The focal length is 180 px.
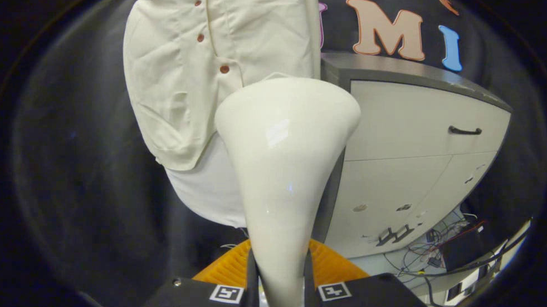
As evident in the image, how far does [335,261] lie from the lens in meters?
0.088

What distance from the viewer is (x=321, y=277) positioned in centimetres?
7.2

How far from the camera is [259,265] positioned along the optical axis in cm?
9.5

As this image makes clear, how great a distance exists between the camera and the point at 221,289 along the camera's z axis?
57 mm

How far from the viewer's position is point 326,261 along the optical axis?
3.52 inches

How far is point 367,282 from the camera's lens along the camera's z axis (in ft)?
0.174

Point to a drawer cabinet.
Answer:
(424, 142)

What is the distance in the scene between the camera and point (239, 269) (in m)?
0.086

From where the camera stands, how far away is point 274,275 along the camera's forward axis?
8.9 centimetres
